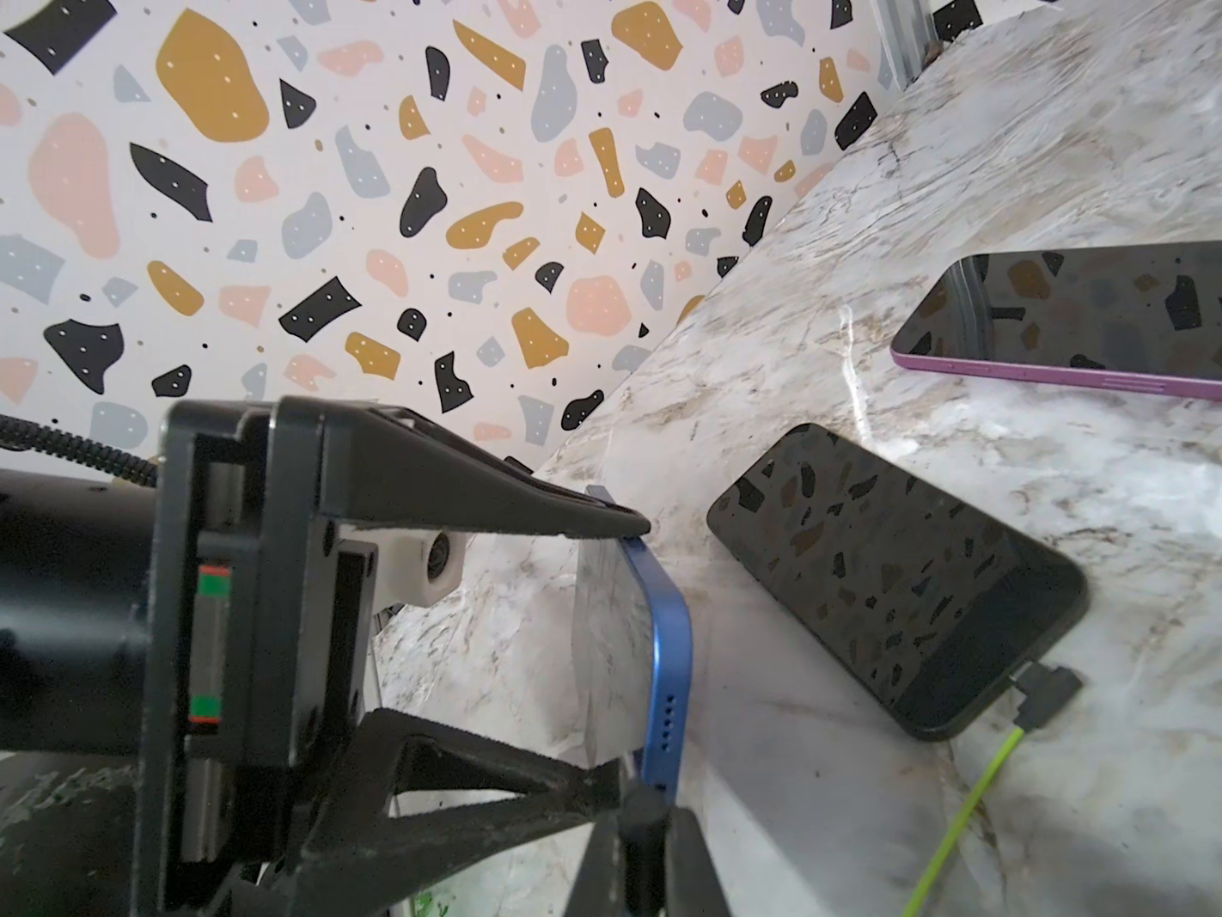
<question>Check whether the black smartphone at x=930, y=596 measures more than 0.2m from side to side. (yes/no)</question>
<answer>No</answer>
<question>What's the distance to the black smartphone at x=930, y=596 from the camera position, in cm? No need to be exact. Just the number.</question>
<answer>20</answer>
